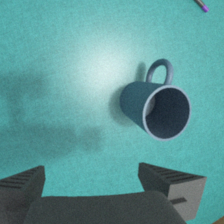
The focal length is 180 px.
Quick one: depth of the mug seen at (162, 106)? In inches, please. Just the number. 11.5
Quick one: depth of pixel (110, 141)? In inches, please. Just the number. 12.8
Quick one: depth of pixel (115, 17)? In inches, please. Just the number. 11.1
